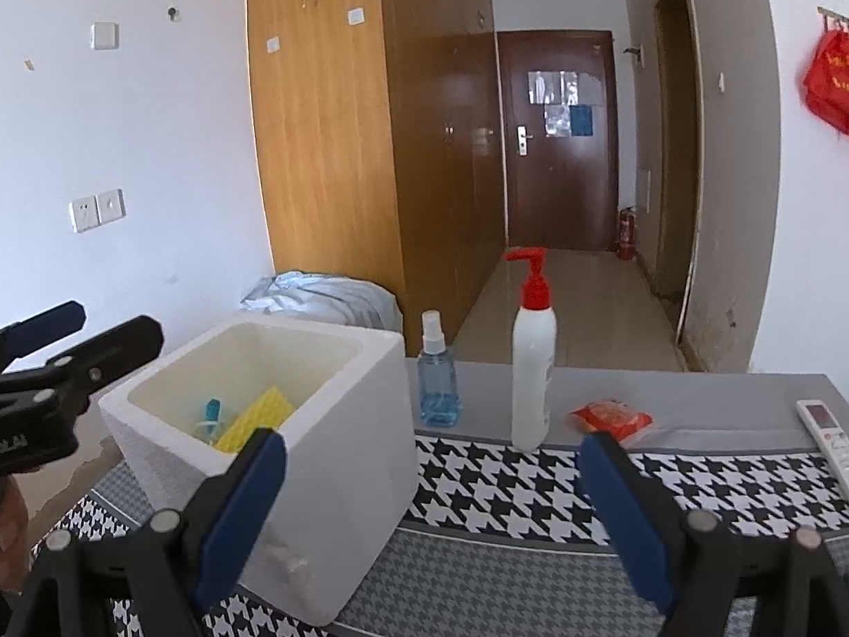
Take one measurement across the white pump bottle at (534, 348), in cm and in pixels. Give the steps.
True size ~ 4.0 cm
Edges: (511, 350), (555, 348)
Size in pixels = sqrt((555 - 511)**2 + (350 - 348)**2) = 44 px
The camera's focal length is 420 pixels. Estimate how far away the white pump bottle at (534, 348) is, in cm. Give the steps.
Distance from the camera = focal length * true size / size in pixels = 420 * 4.0 / 44 = 38.2 cm
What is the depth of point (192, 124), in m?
1.164
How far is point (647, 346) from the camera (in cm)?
204.3
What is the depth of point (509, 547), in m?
0.305
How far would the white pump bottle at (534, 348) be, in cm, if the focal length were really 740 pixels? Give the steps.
Distance from the camera = focal length * true size / size in pixels = 740 * 4.0 / 44 = 67.3 cm
